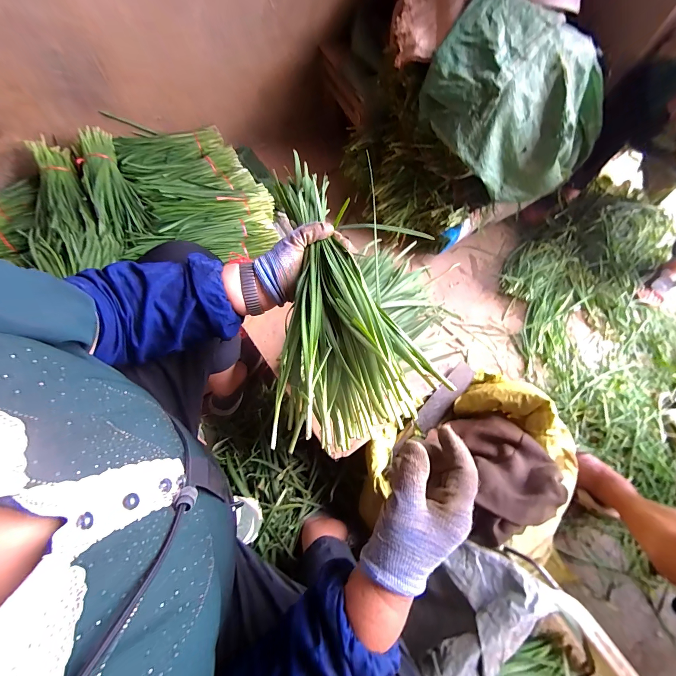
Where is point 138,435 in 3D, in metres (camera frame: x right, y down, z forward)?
(-0.174, 0.085, 0.275)

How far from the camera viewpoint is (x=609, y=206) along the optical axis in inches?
46.74

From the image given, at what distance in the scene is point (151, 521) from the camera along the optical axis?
0.242 metres

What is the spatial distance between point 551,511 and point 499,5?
1.126m

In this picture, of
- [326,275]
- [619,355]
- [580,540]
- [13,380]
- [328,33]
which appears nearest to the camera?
[13,380]

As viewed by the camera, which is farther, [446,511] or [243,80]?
[243,80]

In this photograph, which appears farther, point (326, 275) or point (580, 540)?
point (580, 540)

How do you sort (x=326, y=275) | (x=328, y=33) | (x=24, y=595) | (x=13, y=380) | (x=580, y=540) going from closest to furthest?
(x=24, y=595), (x=13, y=380), (x=326, y=275), (x=580, y=540), (x=328, y=33)

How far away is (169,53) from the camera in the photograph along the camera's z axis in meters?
0.993

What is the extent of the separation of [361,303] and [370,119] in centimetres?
99.8

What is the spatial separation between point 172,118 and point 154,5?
0.333 metres

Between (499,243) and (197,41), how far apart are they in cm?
121.3

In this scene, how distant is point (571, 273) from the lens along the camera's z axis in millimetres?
1144

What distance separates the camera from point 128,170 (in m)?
1.023

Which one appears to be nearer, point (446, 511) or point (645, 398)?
point (446, 511)

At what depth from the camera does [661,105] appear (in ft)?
3.145

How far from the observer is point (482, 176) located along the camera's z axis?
89.6 centimetres

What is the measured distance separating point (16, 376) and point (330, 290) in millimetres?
278

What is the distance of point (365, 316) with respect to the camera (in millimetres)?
346

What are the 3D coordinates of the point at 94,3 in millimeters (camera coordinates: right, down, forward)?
(-656, -902, 850)

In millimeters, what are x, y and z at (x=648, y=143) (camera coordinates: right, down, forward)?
(990, -620, 1006)

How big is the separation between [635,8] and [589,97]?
12.11 inches

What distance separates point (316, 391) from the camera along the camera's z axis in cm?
33.3
